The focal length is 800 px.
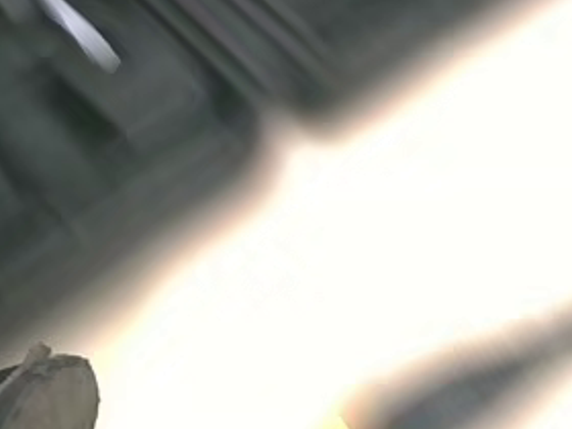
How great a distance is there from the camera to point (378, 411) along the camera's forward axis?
179 millimetres

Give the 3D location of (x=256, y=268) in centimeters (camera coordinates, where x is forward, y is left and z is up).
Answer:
(20.1, 0.8, -1.4)

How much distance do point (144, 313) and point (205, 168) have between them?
1.52 inches

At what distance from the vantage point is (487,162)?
0.707 feet

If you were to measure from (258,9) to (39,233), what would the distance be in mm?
84

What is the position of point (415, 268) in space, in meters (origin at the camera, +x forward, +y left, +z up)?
(0.199, -0.032, -0.014)

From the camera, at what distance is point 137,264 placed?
7.94 inches

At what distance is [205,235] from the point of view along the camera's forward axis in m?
0.21

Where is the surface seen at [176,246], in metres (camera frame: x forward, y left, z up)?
(0.204, 0.028, -0.008)

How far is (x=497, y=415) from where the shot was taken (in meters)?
0.18

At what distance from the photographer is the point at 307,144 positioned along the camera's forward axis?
0.720 ft

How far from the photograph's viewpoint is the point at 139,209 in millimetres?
197

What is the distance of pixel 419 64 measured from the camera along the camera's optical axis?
23.2 cm

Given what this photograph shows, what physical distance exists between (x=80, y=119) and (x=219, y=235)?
1.89 inches

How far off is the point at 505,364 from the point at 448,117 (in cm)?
7.4

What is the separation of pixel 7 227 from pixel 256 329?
0.07 meters

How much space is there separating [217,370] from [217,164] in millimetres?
52

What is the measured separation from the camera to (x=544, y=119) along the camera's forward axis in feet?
0.73
